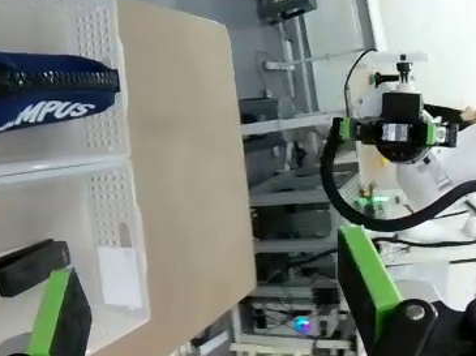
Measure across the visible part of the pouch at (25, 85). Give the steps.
Physical size ≈ 8.2 cm
Edges: (23, 128), (28, 54)
Apparent size = sqrt((28 - 23)^2 + (128 - 54)^2) = 74 px
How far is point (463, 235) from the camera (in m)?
3.044
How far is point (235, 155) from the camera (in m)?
0.995
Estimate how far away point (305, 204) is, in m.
2.606
